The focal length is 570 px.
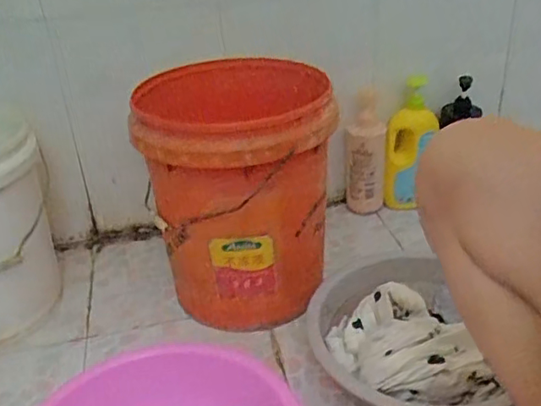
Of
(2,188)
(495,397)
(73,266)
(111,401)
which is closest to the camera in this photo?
(495,397)

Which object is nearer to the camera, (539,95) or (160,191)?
(160,191)

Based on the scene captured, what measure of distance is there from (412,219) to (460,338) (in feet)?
1.64

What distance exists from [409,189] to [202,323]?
0.54 m

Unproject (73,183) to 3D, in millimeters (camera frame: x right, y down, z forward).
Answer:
(-351, -34, 1025)

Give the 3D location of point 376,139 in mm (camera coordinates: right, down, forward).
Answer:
(220, -131, 1174)

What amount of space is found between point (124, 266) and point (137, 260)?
3.5 cm

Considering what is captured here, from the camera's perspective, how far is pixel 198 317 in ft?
3.15

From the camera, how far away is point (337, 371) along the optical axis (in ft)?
2.48

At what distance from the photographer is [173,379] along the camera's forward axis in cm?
74.8

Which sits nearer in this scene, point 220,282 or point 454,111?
point 220,282

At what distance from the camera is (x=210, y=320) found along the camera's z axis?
37.10 inches

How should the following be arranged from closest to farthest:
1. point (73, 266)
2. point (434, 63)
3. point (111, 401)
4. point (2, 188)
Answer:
1. point (111, 401)
2. point (2, 188)
3. point (73, 266)
4. point (434, 63)

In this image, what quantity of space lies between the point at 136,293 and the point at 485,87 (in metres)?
0.82

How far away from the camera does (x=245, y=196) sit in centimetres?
77.4

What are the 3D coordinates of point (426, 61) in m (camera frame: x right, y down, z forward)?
(0.328, -0.298, 1.189)

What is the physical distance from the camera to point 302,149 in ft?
2.61

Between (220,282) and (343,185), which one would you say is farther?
(343,185)

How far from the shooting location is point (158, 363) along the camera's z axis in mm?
747

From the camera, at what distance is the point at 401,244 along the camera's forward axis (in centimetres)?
113.6

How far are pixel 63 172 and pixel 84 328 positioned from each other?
0.886ft

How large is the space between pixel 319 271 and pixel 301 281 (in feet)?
0.12

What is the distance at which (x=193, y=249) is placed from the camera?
34.70 inches
